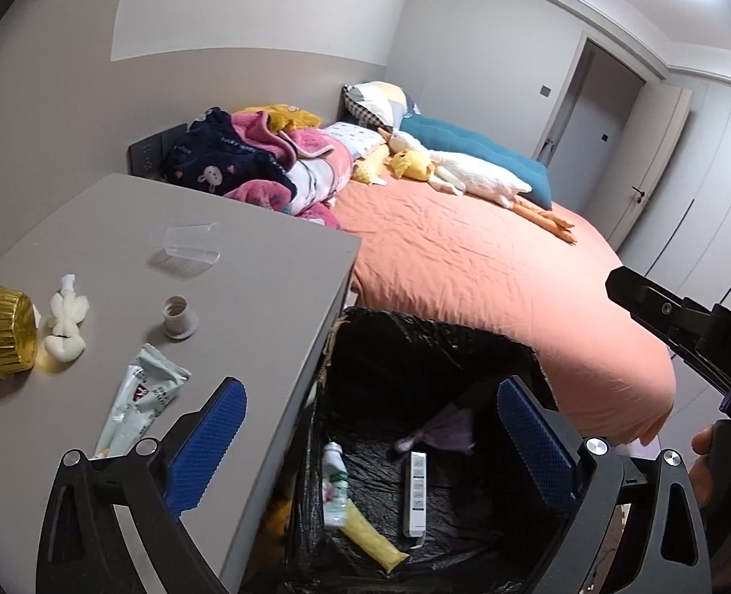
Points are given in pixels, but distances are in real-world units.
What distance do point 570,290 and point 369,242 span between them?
0.797 m

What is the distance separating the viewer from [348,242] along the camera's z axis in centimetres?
37.7

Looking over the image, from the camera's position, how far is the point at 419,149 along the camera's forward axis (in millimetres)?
1423

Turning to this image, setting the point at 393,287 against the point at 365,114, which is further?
the point at 365,114

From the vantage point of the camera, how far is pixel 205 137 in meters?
0.505

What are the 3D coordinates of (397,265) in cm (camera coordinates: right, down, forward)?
(9.0, -8.7, 85.4)

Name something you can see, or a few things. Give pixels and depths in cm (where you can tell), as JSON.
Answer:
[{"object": "yellow packet", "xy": [372, 539], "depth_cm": 35.3}, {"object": "small grey cap", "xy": [178, 318], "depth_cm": 21.6}, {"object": "small white bottle", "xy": [335, 489], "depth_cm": 37.8}, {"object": "pale sachet", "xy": [141, 409], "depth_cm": 16.9}, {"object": "white crumpled wad", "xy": [65, 328]}, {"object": "long white strip", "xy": [415, 494], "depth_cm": 40.6}]

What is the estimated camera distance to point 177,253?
0.296 m

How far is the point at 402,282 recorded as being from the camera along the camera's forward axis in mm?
815

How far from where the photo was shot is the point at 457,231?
1.096 m

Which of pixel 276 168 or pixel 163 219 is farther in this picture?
pixel 276 168

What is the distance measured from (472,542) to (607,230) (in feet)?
9.540

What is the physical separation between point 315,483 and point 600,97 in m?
4.673

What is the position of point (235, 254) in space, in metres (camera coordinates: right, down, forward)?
(-0.141, -0.046, 0.316)

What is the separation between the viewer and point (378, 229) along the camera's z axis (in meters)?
0.962

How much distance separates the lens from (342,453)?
453 mm

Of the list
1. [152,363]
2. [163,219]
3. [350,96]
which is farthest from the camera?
[350,96]

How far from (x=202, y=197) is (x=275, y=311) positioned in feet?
0.804
